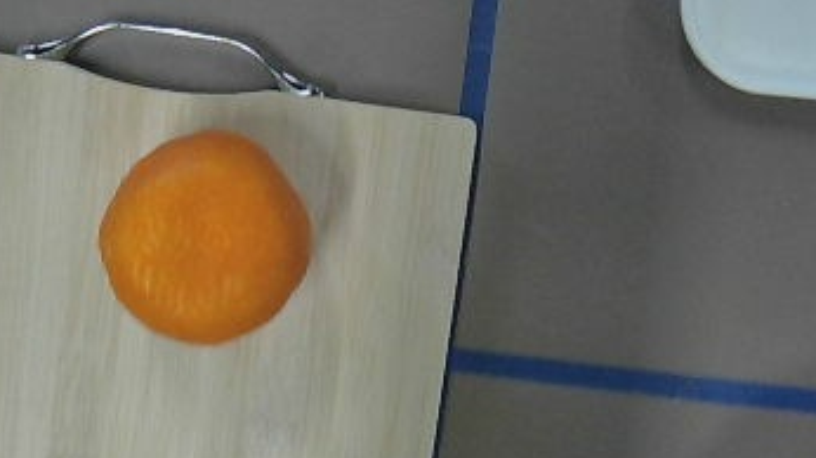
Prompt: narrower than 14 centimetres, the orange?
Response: Yes.

